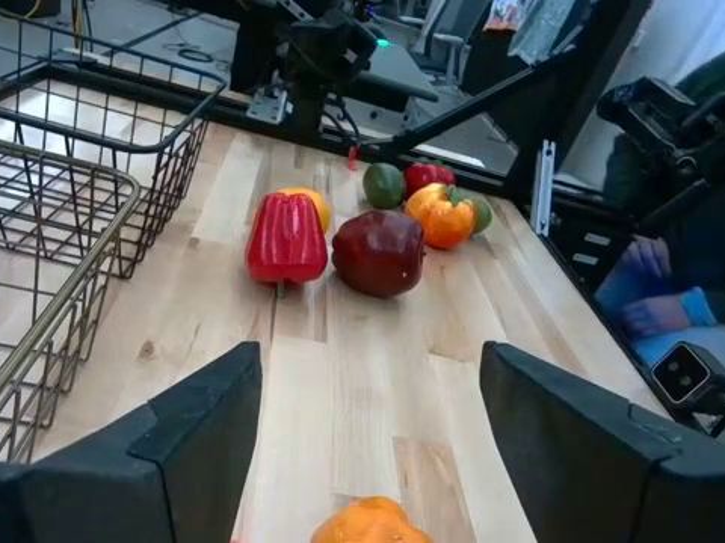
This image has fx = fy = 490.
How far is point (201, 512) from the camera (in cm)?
7.0
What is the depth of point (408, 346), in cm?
40.1
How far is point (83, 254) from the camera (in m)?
0.37
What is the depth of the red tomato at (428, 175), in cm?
66.4
